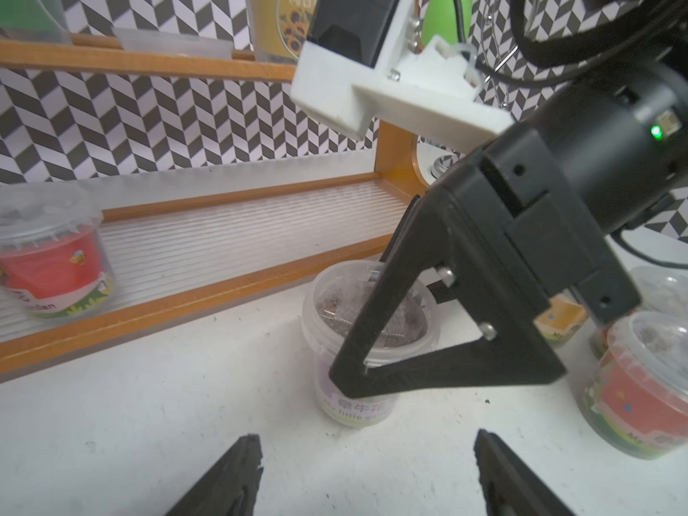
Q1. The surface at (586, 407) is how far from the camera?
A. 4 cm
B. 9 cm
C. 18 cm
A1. C

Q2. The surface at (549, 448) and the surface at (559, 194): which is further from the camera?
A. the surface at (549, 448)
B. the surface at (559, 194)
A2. A

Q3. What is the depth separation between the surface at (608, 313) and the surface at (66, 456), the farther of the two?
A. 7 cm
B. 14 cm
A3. A

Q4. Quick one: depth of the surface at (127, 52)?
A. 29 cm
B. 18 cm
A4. B

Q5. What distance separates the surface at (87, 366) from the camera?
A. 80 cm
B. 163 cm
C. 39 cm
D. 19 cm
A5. D

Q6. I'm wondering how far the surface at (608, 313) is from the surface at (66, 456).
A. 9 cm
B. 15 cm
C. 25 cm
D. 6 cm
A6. C

